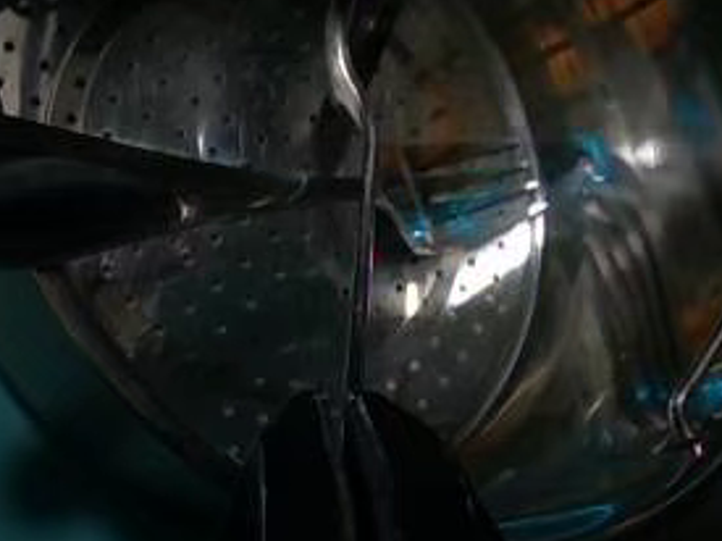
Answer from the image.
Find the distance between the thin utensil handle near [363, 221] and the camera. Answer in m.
0.190 m
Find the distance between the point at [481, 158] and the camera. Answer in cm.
20.3 cm
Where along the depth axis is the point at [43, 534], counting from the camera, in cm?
15.8 cm
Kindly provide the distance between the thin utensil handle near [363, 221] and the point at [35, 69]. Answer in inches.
2.5 in
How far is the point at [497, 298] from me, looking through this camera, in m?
0.198 m
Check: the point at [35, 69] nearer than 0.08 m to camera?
no
